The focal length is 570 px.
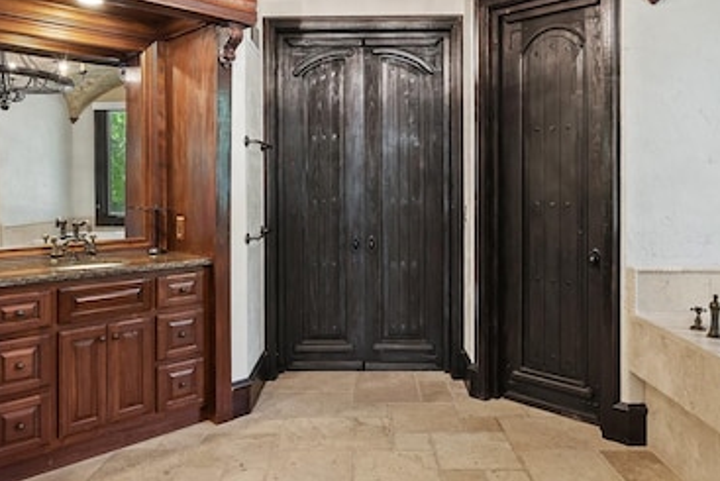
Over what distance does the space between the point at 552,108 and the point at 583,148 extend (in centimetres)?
31

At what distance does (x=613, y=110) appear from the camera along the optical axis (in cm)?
286

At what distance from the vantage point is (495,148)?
3.42 meters

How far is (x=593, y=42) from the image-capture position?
2.97 m

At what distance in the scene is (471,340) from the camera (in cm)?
370

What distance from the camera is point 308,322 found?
402cm

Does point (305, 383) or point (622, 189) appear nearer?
point (622, 189)

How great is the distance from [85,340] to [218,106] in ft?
4.28

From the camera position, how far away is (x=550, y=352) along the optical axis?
3352 millimetres

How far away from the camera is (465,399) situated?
11.6 feet

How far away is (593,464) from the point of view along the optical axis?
2.73 m

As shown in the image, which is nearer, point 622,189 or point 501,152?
point 622,189

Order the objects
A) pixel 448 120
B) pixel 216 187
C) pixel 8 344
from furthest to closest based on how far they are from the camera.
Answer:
pixel 448 120, pixel 216 187, pixel 8 344

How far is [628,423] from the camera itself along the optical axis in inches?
115

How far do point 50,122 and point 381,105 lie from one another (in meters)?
2.02

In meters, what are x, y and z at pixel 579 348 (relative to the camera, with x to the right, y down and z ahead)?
(1.21, 0.58, 3.21)

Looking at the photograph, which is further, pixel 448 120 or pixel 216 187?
pixel 448 120

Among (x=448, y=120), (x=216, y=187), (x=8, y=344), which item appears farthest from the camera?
(x=448, y=120)

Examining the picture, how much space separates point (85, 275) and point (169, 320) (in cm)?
49

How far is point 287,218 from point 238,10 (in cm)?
147

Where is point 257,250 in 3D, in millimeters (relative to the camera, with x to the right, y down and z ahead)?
(-658, 50, 3697)

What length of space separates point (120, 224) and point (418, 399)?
2.00 metres

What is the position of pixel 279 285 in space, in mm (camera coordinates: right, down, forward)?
(-548, 292, 3928)
